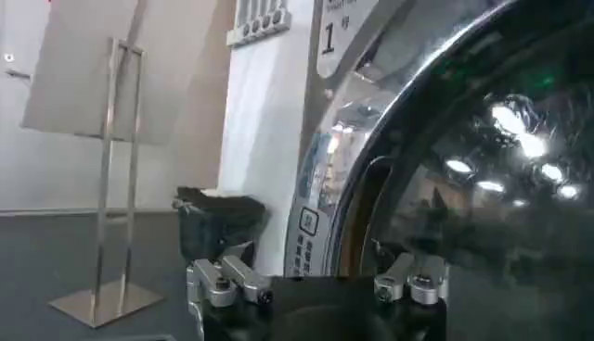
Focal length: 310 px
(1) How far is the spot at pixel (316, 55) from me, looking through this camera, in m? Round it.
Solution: 0.37
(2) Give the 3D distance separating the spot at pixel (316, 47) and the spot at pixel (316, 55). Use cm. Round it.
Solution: 1
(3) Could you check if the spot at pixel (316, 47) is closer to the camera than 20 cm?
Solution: No.
